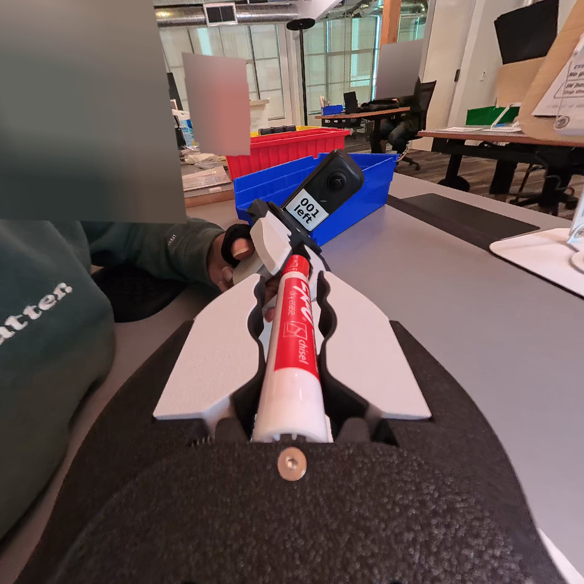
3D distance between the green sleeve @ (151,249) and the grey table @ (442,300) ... 38 cm
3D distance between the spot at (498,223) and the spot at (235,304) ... 53 cm
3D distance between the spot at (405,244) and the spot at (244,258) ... 32 cm
